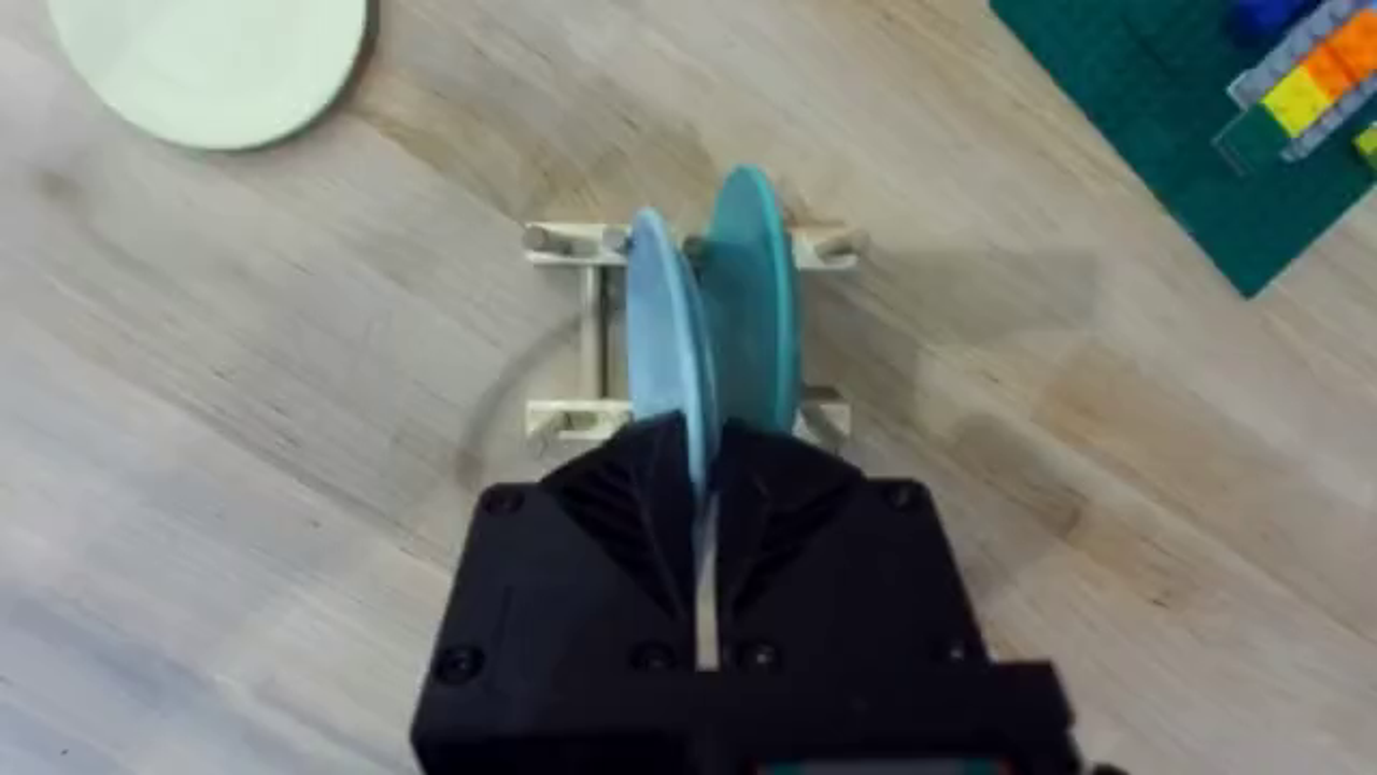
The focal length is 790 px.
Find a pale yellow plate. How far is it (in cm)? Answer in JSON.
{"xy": [209, 65], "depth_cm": 29.4}
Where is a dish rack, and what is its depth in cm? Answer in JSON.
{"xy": [564, 242], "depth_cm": 29.5}
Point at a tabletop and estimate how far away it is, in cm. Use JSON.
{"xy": [259, 431], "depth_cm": 31.6}
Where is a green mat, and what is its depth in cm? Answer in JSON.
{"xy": [1173, 130], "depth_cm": 31.1}
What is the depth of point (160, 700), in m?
0.327
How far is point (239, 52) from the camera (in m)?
0.294
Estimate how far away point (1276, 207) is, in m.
0.316
